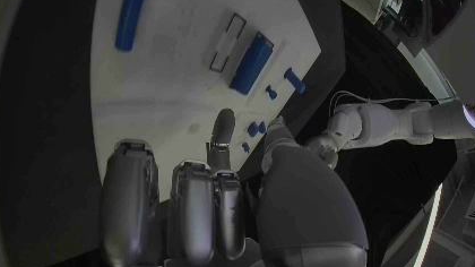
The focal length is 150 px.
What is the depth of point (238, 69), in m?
0.180
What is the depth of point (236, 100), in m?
0.245
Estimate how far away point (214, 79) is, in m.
0.187
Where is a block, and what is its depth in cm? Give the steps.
Location: (252, 61)
Edges: (242, 59), (262, 70)
Apparent span = sqrt((262 - 242)**2 + (70 - 59)**2) = 23 px
Physical span ~ 2.7 cm
Distance from the camera = focal length * physical span / apparent span = 150 * 2.7 / 23 = 17.6 cm
